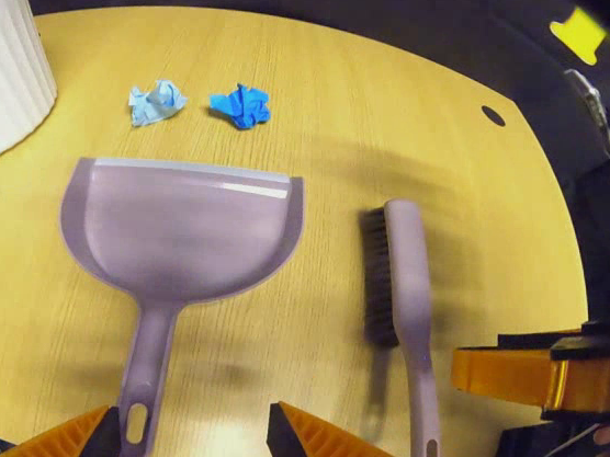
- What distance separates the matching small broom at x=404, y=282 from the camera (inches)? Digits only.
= 10.8
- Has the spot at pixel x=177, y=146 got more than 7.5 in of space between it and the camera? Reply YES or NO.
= YES
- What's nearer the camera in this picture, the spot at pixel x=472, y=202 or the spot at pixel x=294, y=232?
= spot at pixel x=294, y=232
